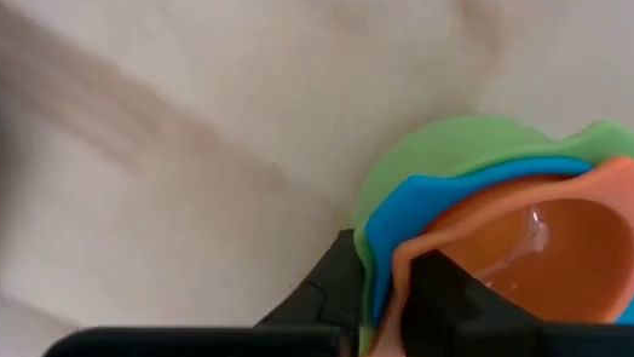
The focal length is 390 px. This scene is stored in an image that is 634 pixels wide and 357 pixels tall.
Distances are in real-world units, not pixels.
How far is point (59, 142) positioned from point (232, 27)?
0.065 metres

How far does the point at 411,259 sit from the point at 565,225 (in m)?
0.047

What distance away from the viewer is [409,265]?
81mm

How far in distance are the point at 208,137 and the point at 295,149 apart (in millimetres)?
27

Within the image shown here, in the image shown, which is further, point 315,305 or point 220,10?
point 220,10

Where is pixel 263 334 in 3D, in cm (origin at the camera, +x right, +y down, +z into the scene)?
(-0.5, 1.4, 3.5)

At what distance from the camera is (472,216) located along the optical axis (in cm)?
8.0

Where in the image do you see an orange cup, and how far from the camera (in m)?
(512,231), 0.104 m

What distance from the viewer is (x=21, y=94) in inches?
4.70

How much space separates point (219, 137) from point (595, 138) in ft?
0.328

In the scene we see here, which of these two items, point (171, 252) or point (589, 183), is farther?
point (171, 252)

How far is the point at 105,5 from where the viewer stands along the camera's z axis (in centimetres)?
11.1

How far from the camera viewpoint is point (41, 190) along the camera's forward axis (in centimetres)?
12.9

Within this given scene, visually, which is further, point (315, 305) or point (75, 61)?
point (75, 61)

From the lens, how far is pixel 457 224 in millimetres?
81

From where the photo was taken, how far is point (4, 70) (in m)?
0.117

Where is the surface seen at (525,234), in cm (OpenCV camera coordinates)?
(5.7, 1.5, 10.4)

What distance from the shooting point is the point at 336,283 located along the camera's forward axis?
0.236 feet
